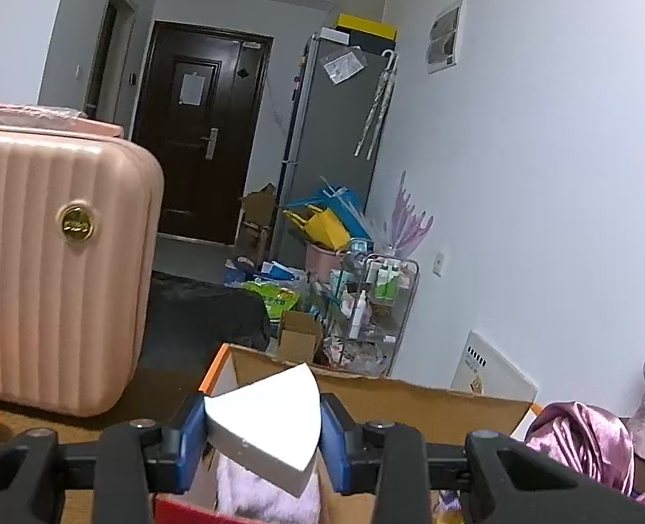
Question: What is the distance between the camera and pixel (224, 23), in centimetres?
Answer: 405.0 cm

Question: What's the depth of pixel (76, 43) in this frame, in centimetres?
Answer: 238.0 cm

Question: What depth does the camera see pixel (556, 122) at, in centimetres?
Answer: 120.2 cm

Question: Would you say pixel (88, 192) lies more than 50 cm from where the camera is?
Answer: nope

